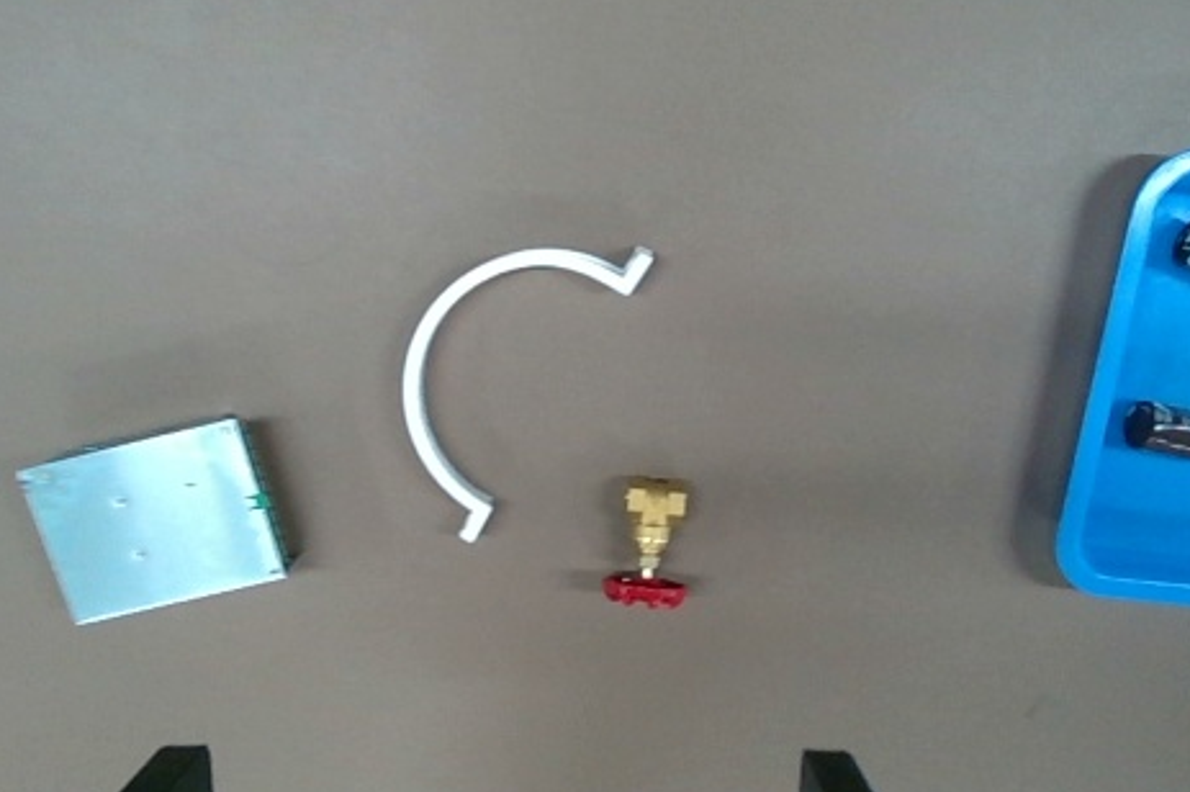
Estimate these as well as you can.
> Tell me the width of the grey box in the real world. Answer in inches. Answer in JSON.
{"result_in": 5.4}
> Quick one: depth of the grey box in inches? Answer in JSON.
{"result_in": 22.7}
